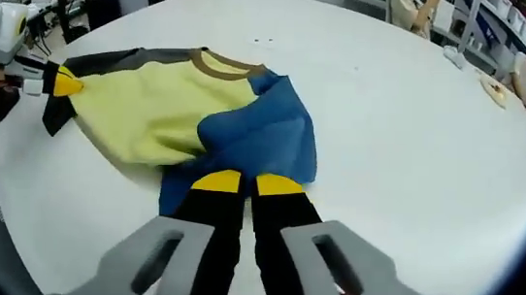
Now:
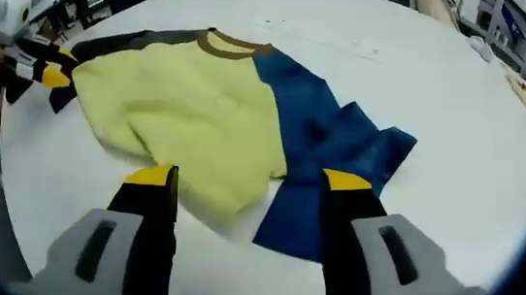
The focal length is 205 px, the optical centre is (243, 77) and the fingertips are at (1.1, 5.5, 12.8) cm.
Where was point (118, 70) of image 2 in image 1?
[118, 90]
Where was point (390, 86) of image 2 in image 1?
[366, 99]
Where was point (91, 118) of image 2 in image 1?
[97, 138]
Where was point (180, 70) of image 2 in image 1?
[178, 90]
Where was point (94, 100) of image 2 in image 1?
[97, 120]
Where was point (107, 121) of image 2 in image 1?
[115, 143]
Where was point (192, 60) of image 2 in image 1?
[189, 80]
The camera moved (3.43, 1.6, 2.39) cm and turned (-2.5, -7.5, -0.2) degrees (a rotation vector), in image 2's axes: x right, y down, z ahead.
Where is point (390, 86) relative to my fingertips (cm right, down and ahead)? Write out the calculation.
Same point in image 1: (366, 99)
Lens distortion: too large to triangulate
Estimated depth ≈ 25.5 cm
Right of the camera ≈ 22.5 cm
Down from the camera ≈ 1.5 cm
Offset = (right, down, depth) - fingertips = (22.5, 1.5, 25.5) - (1.1, 5.5, 12.8) = (21.4, -4.0, 12.7) cm
Would the fingertips close on that exact spot? no
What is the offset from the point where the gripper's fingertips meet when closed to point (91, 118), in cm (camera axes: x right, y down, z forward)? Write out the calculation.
Same point in image 1: (97, 138)
Lens distortion: too large to triangulate
Estimated depth ≈ 20.0 cm
Right of the camera ≈ -18.9 cm
Down from the camera ≈ 5.2 cm
Offset = (right, down, depth) - fingertips = (-18.9, 5.2, 20.0) - (1.1, 5.5, 12.8) = (-20.0, -0.3, 7.2) cm
Would the fingertips close on that exact spot? no
